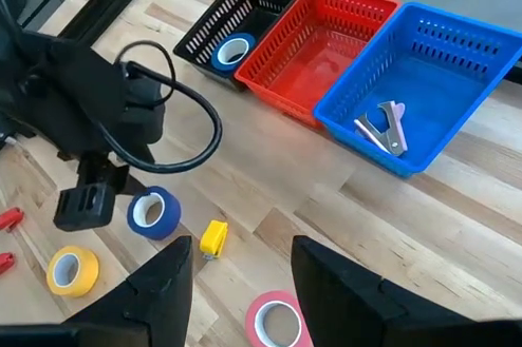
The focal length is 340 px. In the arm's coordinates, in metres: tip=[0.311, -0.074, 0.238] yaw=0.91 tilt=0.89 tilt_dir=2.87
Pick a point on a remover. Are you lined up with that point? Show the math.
Remover: at (395, 137)
Where the gripper would land if lowered straight down: (342, 314)
Offset right in the picture ≈ 0.077 m
Offset up in the picture ≈ 0.161 m
Picture right, in the arm's axes = (cos(yaw), sin(yaw)) = (cos(0.91), sin(0.91)) = (0.614, 0.790)
Picture up, in the arm's axes = (-sin(yaw), cos(yaw)) = (-0.790, 0.614)
Move = offset right · picture right + offset up · picture up = 0.077 · (0.614, 0.790) + 0.161 · (-0.790, 0.614) = (-0.080, 0.160) m
New position = tip + move = (0.311, -0.074) + (-0.080, 0.160) = (0.231, 0.086) m
Distance to move = √((-0.080)² + 0.160²) = 0.179 m
Lined up (within 0.02 m)? 0.179 ≥ 0.02, so no
